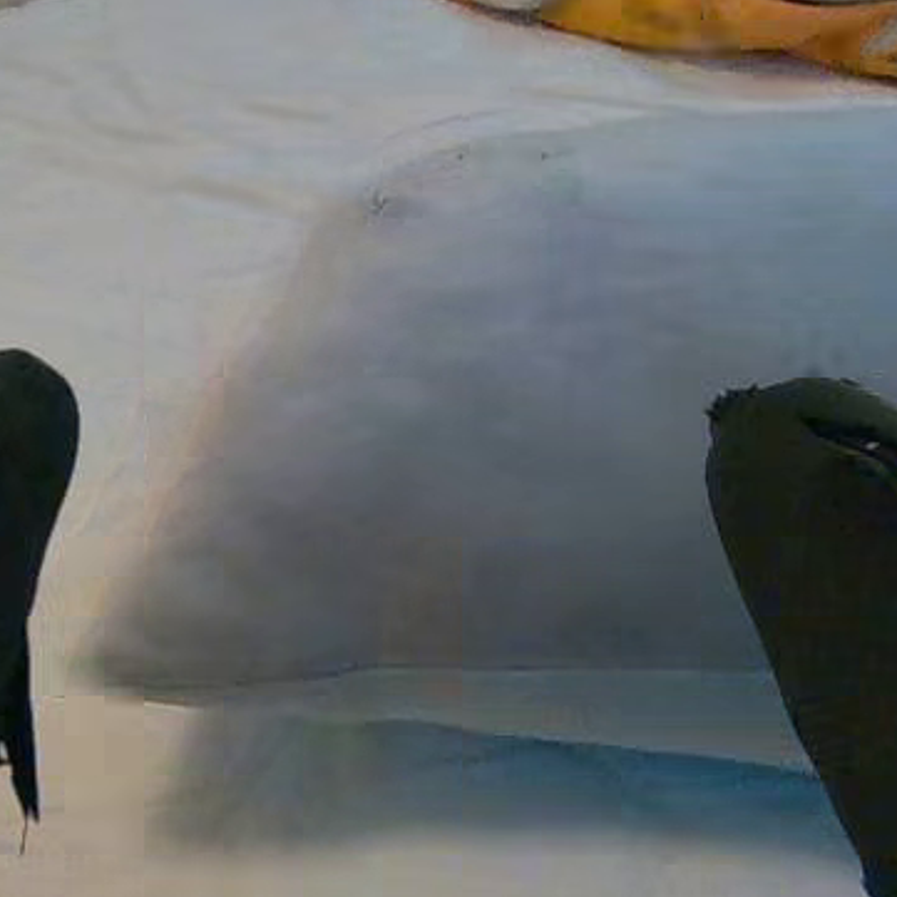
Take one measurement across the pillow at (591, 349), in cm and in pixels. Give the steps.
Actual size ~ 17.9 cm
Edges: (591, 130), (591, 741)
Apparent size = 741 - 130 = 611 px
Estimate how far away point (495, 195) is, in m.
0.30
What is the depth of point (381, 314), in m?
0.27
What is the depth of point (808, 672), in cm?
8.4
